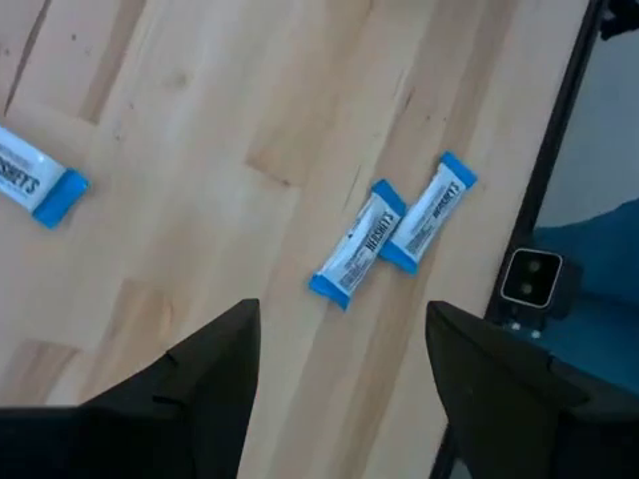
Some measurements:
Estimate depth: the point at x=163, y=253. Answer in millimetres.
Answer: I'd say 264mm.
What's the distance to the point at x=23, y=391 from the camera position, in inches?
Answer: 9.5in, roughly.
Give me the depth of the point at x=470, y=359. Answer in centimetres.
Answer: About 8.4cm.
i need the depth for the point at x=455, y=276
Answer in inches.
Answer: Its depth is about 13.6in.
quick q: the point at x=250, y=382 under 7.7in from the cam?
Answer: yes
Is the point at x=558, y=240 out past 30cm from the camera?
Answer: yes
